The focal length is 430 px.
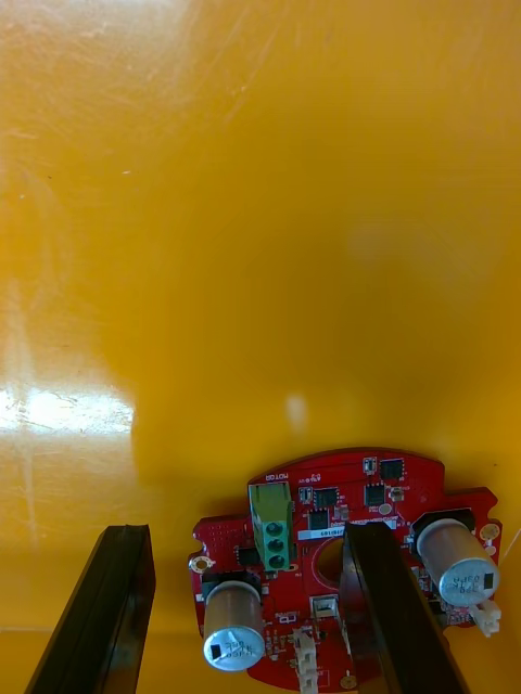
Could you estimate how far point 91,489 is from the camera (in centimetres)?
11.4

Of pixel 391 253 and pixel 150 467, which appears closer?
pixel 391 253

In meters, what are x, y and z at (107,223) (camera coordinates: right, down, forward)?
(-0.028, -0.022, 0.085)

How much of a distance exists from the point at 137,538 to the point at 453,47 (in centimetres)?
11.7

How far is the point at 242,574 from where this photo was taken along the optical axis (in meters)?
0.121

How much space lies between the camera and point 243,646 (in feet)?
0.356

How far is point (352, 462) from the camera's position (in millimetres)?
113

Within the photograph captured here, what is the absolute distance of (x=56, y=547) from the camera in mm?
123

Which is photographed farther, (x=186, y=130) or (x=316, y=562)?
(x=316, y=562)

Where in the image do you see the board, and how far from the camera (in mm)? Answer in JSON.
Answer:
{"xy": [315, 542], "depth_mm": 119}

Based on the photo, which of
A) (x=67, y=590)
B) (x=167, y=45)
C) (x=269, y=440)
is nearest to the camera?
(x=167, y=45)

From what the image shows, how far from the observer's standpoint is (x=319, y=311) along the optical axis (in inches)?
3.78

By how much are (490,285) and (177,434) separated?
0.082 metres

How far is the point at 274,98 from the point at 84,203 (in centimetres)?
4.1

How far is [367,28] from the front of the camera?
7.4 cm

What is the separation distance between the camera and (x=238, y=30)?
0.073m

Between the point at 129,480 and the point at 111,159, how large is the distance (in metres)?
0.080

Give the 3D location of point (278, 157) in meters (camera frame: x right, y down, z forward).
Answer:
(0.005, -0.034, 0.082)
